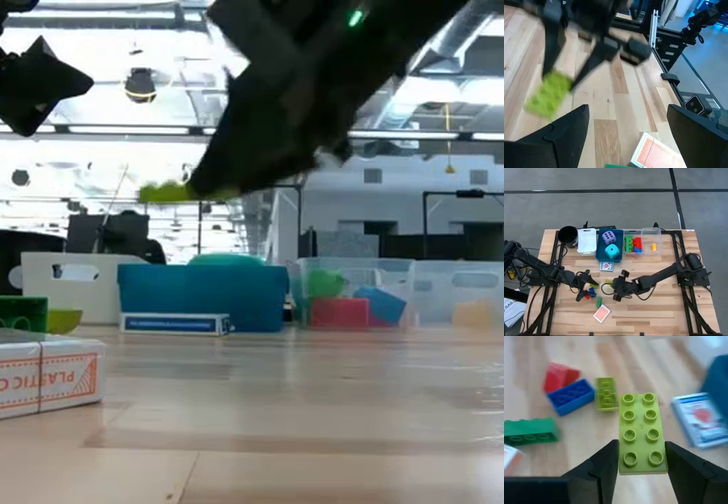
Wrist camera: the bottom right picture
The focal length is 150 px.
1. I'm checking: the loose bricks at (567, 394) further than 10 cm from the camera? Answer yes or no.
yes
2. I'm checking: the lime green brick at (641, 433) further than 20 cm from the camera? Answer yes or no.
no
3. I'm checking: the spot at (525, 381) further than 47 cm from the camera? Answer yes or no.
no
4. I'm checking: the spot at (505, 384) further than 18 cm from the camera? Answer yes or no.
yes
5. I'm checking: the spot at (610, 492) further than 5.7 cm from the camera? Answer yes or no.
yes
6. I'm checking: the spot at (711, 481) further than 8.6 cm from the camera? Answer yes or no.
no
